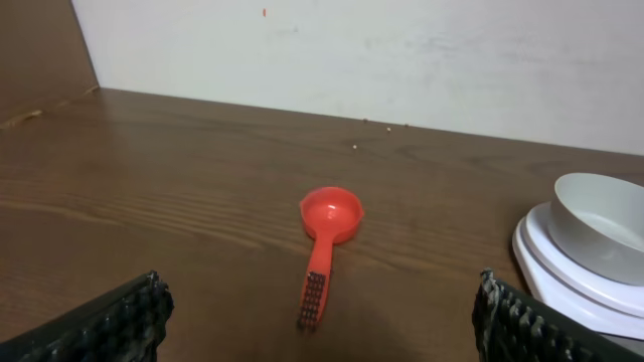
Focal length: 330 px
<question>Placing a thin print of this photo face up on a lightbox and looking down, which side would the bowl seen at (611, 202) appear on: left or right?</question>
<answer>Right.</answer>
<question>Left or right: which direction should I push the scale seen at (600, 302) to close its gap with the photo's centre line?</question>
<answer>Left.</answer>
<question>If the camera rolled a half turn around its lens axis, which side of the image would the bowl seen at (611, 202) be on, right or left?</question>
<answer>Left.</answer>
